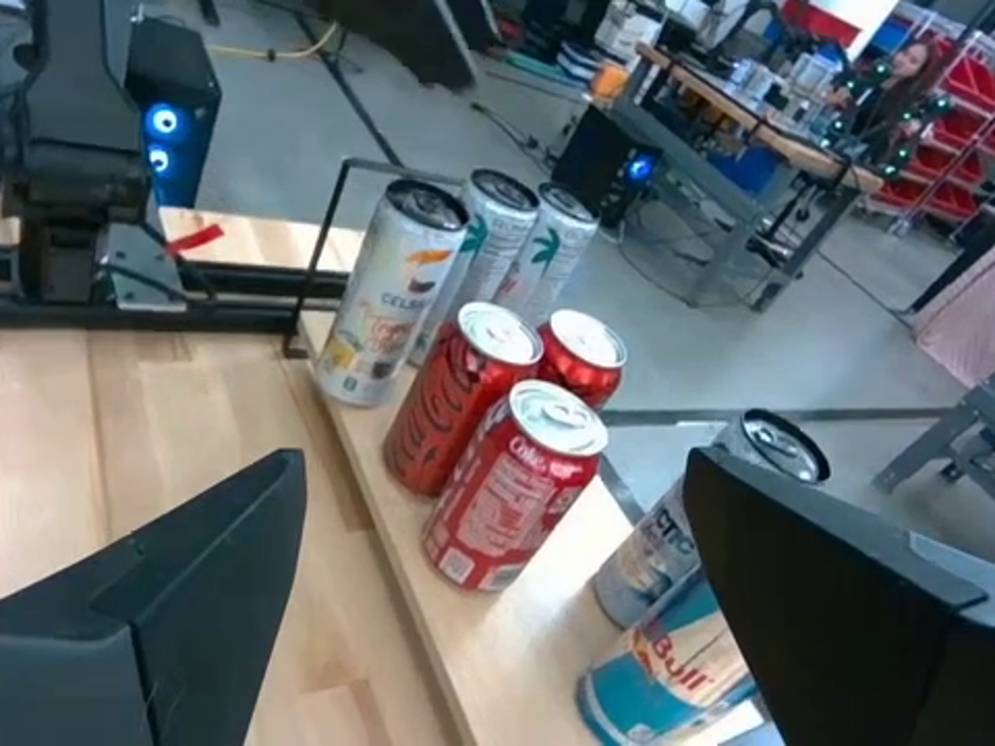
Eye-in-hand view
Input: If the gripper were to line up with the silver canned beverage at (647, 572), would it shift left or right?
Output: right
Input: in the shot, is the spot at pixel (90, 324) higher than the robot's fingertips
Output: yes
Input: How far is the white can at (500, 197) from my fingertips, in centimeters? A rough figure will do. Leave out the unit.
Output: 39
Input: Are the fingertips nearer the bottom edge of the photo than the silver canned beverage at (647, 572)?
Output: no
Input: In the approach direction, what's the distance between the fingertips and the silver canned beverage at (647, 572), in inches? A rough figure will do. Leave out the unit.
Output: 9
